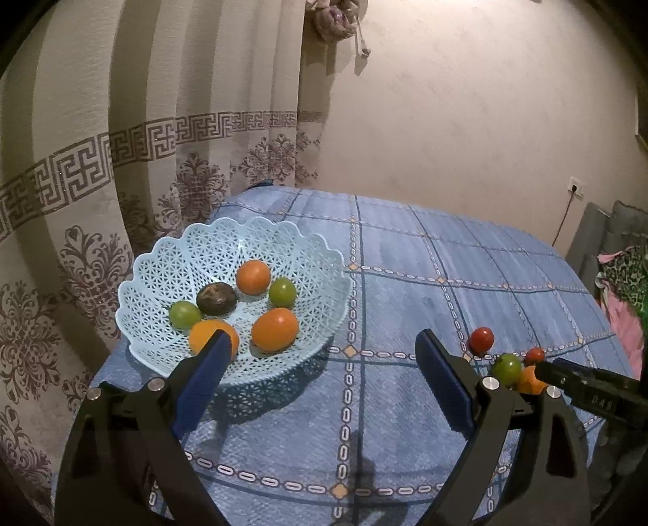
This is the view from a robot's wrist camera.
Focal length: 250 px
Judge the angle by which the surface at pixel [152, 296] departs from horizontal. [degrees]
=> 48
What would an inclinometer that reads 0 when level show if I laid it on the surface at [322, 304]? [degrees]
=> 47
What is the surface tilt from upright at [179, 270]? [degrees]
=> 43
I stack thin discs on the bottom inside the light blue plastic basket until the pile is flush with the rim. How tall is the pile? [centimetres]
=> 5.2
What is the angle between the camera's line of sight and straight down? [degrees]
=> 54
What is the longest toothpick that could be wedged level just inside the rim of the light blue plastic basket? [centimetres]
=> 20.7
